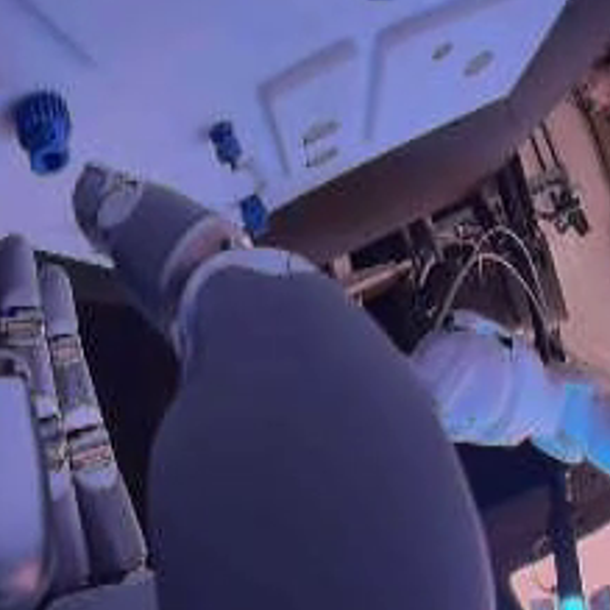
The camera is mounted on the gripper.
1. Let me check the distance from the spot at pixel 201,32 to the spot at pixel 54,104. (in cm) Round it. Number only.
6
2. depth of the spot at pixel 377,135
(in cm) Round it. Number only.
29
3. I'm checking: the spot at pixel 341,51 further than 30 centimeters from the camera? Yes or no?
no
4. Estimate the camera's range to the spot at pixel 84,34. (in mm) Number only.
100
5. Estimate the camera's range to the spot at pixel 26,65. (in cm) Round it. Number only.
9
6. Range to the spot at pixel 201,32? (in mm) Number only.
130
